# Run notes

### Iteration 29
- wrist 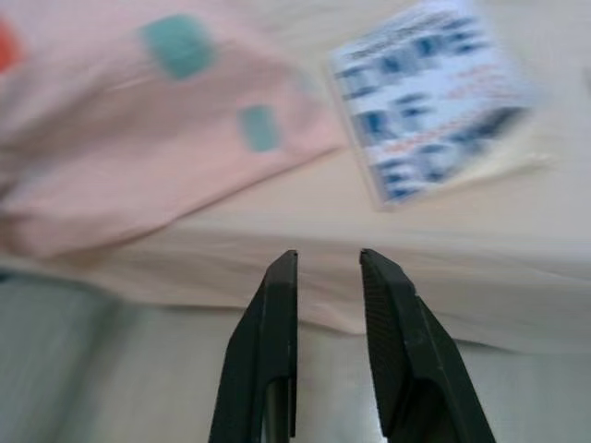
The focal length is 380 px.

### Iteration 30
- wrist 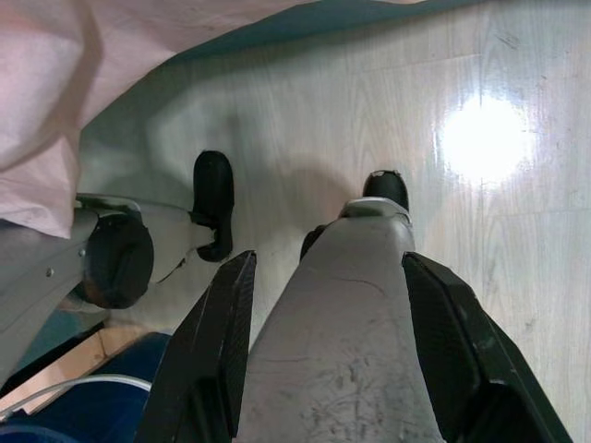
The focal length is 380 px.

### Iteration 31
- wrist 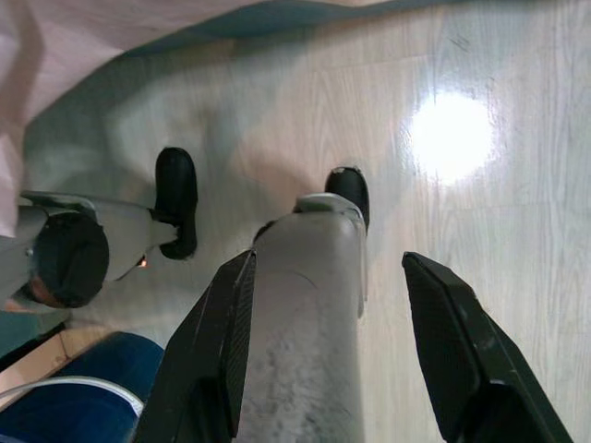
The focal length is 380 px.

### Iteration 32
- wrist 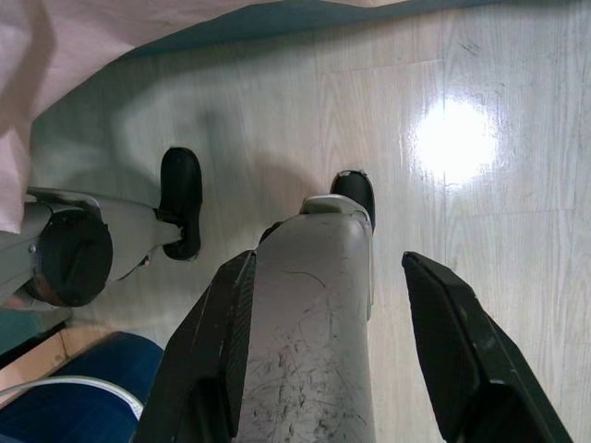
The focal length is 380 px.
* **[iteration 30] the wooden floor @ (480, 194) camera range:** 562 mm
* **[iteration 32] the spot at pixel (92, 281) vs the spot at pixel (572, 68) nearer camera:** the spot at pixel (92, 281)
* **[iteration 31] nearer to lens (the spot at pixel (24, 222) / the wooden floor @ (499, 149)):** the spot at pixel (24, 222)
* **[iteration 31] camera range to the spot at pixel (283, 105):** 588 mm
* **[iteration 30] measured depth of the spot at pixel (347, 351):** 114 mm
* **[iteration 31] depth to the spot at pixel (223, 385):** 69 mm
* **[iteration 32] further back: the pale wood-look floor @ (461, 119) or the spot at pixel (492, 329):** the pale wood-look floor @ (461, 119)
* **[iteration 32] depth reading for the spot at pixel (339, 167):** 595 mm
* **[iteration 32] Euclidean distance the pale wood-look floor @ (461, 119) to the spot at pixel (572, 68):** 162 mm
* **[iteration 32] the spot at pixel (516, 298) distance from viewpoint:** 598 mm
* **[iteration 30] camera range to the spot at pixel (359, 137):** 580 mm
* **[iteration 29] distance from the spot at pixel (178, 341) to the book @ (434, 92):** 674 mm
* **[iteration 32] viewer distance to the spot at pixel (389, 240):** 608 mm
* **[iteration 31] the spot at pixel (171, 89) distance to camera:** 605 mm
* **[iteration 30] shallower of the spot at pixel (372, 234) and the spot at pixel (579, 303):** the spot at pixel (372, 234)
